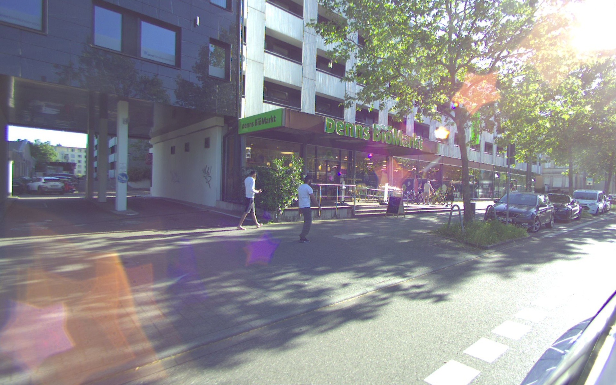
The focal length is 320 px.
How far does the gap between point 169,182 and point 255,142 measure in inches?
289

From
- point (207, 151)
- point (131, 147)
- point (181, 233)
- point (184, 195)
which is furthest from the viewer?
point (131, 147)

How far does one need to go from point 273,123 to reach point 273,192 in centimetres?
275

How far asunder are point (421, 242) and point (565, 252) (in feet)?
11.1

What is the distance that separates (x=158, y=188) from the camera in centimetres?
2212

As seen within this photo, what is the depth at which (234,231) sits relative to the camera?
30.1ft

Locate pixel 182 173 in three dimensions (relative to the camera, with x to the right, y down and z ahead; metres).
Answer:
(-7.07, -0.86, 18.53)

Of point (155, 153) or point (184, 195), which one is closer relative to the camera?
point (184, 195)

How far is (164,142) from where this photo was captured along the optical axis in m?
21.2

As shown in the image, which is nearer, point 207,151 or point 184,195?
point 207,151

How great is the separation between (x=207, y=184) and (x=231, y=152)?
2012mm

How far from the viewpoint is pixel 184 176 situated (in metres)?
18.2

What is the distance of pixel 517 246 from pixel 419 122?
24.5 metres

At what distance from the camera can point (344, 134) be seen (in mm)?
14219

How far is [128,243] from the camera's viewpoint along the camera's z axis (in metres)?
7.02

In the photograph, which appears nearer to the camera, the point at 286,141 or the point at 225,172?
the point at 225,172

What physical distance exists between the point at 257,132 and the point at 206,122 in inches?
105

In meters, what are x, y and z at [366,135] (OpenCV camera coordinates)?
(2.95, -2.40, 15.03)

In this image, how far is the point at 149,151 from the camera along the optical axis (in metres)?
25.3

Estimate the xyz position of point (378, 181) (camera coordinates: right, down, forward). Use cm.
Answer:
(509, -48, 2165)

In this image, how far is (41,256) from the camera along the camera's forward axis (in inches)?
223

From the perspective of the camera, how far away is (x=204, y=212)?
43.6 feet

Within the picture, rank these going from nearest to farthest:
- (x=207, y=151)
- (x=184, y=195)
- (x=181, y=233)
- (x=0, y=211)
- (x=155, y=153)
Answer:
(x=181, y=233) → (x=0, y=211) → (x=207, y=151) → (x=184, y=195) → (x=155, y=153)
